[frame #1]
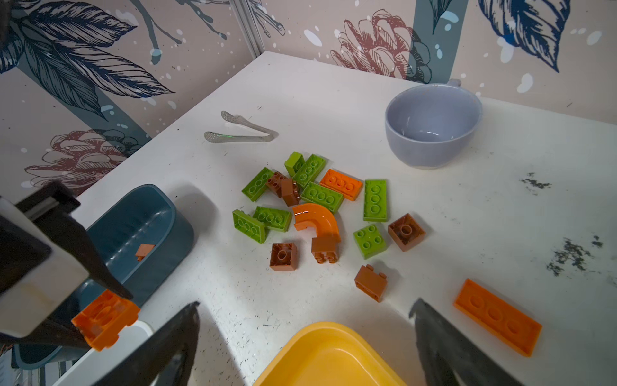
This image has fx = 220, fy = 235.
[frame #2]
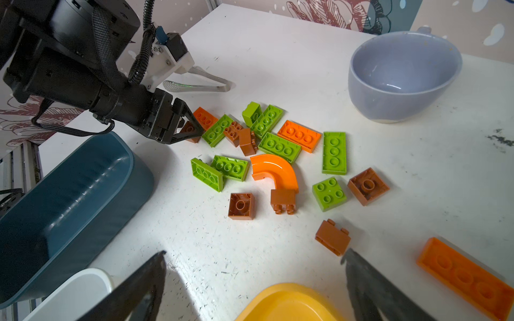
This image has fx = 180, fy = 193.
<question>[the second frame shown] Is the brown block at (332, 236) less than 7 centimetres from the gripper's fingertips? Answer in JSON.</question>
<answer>{"estimate": false}</answer>
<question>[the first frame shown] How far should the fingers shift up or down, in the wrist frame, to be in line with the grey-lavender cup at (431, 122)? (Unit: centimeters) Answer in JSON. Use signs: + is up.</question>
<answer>{"up_cm": 1.9}</answer>
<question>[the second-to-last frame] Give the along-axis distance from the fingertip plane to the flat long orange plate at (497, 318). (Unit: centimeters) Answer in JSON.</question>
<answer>{"estimate_cm": 7.5}</answer>
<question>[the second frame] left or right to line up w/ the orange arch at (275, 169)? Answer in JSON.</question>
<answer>{"estimate": "right"}</answer>
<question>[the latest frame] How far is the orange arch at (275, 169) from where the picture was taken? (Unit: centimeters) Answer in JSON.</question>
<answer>{"estimate_cm": 27.6}</answer>
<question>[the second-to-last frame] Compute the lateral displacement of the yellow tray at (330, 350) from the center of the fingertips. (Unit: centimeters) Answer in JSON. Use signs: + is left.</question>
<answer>{"left_cm": -2.6}</answer>
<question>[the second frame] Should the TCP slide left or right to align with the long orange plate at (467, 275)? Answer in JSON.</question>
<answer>{"estimate": "right"}</answer>
